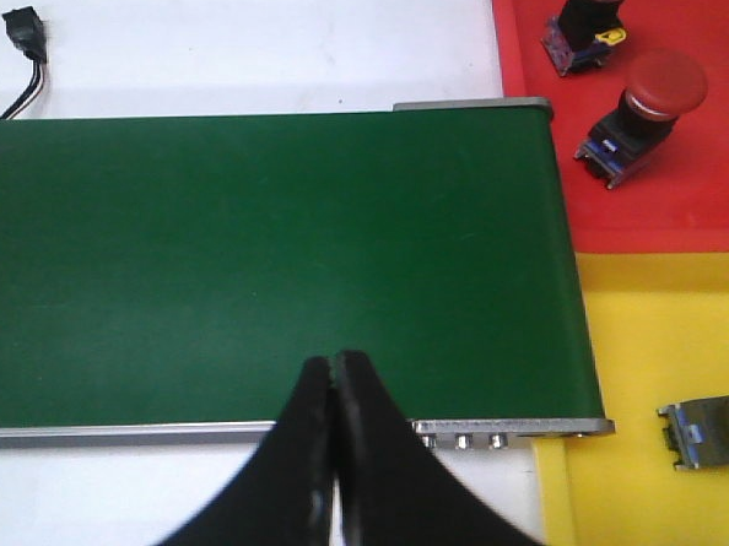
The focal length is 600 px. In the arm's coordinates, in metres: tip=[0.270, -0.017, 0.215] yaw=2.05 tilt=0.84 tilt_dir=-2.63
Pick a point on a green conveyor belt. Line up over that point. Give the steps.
Green conveyor belt: pixel (252, 263)
Where the gripper would land: (362, 478)
Gap right in the picture ≈ -0.046 m
Gap up in the picture ≈ 0.091 m
Picture right, in the arm's axes = (cos(yaw), sin(yaw)) = (cos(2.05), sin(2.05)) = (-0.461, 0.887)
Picture up, in the arm's axes = (-sin(yaw), cos(yaw)) = (-0.887, -0.461)
Move = gap right × picture right + gap up × picture up = -0.046 × (-0.461, 0.887) + 0.091 × (-0.887, -0.461) = (-0.060, -0.083) m
New position = tip + move = (0.270, -0.017) + (-0.060, -0.083) = (0.210, -0.100) m
Length of the move = √((-0.060)² + (-0.083)²) = 0.102 m
Lined up before the move (within 0.02 m)? 0.102 ≥ 0.02, so no
